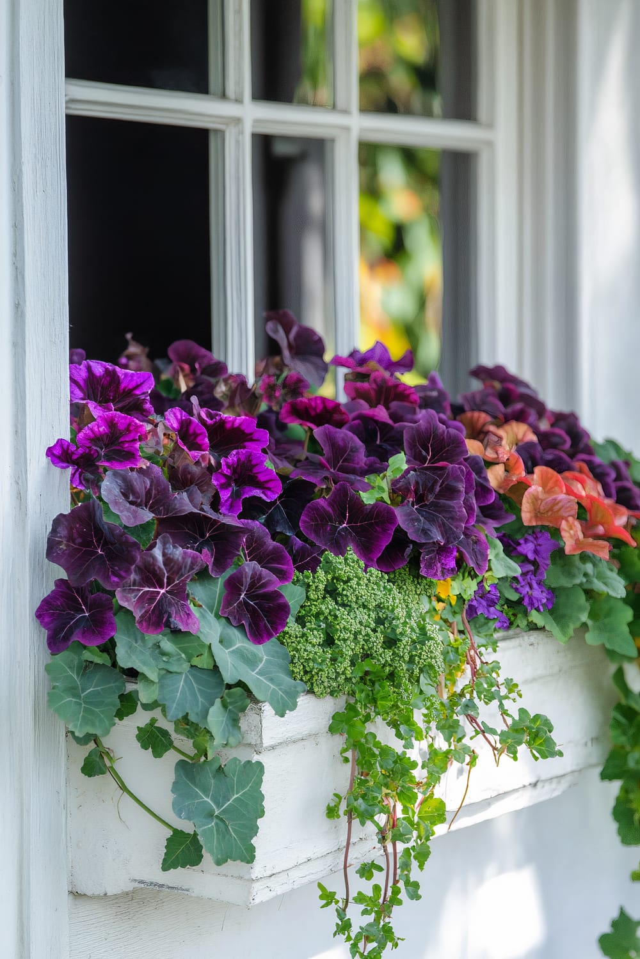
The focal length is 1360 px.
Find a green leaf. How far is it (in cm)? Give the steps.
Pixel: (251, 663)
Edges: (195, 611), (297, 702)
Size in the image = √((297 - 195)² + (702 - 611)²) = 137 px
Actual size ≈ 13.9 cm
Depth = focal length · actual size / size in the image = 1360 · 13.9 / 137 = 138.0 cm
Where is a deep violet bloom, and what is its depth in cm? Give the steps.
Pixel: (161, 588)
Edges: (153, 634), (169, 537)
Size in the image = √((169 - 153)² + (634 - 537)²) = 98 px
Actual size ≈ 9.7 cm
Depth = focal length · actual size / size in the image = 1360 · 9.7 / 98 = 134.6 cm
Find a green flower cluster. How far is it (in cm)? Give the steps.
Pixel: (361, 628)
Edges: (288, 626), (438, 636)
Size in the image = √((438 - 288)² + (636 - 626)²) = 150 px
Actual size ≈ 16.2 cm
Depth = focal length · actual size / size in the image = 1360 · 16.2 / 150 = 146.9 cm
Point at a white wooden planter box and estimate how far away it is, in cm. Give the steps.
Pixel: (317, 778)
Edges: (71, 855), (608, 709)
Size in the image = √((608 - 71)² + (855 - 709)²) = 556 px
Actual size ≈ 59.6 cm
Depth = focal length · actual size / size in the image = 1360 · 59.6 / 556 = 145.8 cm
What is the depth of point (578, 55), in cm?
211.3
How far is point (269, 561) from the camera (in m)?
1.434
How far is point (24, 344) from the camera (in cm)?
139.1
